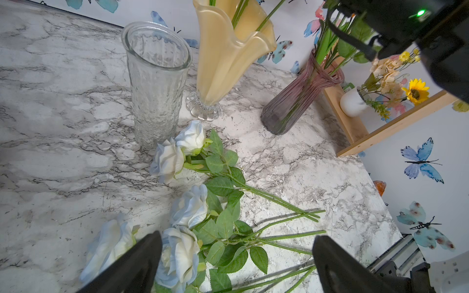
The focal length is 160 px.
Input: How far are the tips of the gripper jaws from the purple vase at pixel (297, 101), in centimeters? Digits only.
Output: 38.3
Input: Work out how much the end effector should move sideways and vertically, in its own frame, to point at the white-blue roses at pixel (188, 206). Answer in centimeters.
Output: left by 7.4 and down by 10.2
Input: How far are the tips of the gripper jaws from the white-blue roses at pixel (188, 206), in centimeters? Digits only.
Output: 17.9
